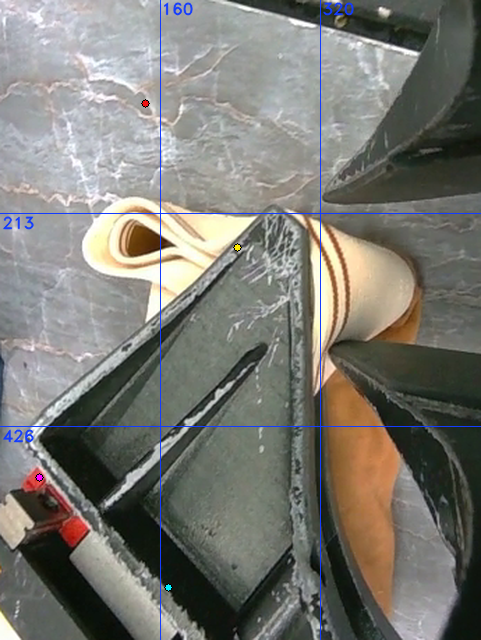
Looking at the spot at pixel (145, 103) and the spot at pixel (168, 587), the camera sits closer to the spot at pixel (168, 587).
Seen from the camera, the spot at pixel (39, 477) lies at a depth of 5.2 inches.
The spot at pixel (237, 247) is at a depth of 5.1 inches.
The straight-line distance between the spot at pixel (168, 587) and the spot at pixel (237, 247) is 2.8 inches.
